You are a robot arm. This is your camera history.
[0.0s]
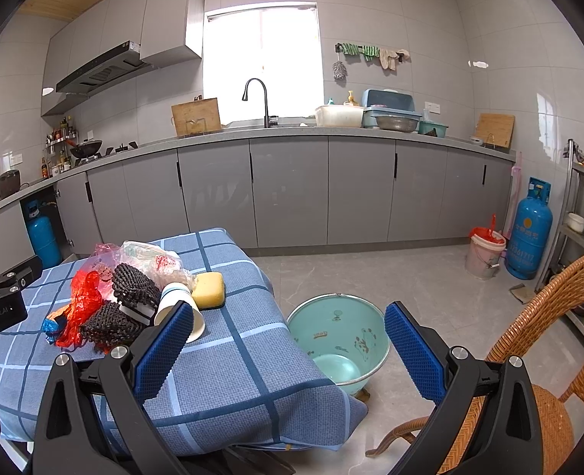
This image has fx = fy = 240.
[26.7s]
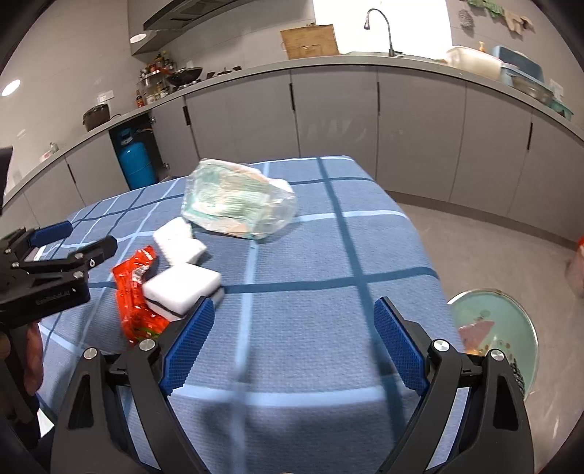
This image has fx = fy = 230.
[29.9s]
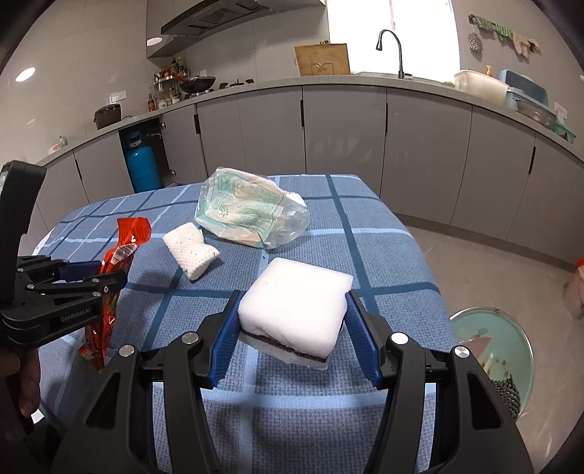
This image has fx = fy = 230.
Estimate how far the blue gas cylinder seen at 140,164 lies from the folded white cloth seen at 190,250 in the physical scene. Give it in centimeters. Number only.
179
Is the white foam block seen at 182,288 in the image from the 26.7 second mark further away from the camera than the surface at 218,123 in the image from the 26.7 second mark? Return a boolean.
False
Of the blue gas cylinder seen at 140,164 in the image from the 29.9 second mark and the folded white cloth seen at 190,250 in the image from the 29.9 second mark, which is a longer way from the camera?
blue gas cylinder
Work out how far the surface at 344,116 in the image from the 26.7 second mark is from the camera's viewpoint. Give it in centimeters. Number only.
95
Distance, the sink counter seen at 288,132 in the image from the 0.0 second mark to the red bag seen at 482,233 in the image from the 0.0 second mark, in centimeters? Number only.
130
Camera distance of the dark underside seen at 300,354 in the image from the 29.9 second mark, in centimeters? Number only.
10
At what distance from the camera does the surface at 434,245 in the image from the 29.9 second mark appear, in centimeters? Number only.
99
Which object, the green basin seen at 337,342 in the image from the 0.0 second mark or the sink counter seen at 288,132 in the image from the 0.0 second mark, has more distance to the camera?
sink counter
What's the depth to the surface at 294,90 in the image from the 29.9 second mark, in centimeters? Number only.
98
